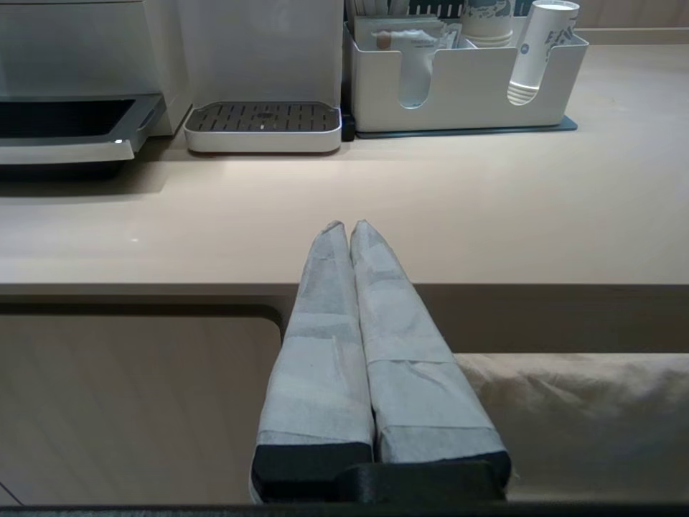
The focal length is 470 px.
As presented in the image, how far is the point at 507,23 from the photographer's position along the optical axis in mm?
591

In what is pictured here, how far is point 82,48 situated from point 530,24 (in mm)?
517

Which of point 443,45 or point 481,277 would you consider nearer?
point 481,277

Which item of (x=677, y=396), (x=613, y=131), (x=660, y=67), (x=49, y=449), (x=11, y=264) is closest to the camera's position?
(x=11, y=264)

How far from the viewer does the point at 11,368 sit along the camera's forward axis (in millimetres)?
443

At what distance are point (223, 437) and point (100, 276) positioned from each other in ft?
0.841

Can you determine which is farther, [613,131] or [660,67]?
[660,67]

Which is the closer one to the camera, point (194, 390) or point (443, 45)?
point (194, 390)

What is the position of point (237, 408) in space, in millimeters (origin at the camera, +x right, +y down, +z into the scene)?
(-116, 163, 497)

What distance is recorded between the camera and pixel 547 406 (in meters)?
0.725

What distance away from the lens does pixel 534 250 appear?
0.434 m

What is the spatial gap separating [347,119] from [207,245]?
27.4cm

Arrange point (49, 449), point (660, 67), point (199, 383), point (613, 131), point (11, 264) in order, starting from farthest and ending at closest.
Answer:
point (660, 67) > point (613, 131) > point (49, 449) > point (199, 383) > point (11, 264)

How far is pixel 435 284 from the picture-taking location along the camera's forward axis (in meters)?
0.395

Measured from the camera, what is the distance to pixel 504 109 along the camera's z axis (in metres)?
0.610

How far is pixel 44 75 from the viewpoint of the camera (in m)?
0.514

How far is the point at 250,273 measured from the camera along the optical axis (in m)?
0.394

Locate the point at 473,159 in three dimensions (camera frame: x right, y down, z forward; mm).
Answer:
(152, -118, 570)

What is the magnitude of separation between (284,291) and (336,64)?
326mm

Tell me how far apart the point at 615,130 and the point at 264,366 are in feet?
1.798

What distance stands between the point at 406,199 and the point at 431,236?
6.5 cm

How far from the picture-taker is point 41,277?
0.379 meters

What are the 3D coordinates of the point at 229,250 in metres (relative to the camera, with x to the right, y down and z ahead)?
(-0.104, -0.007, 0.416)
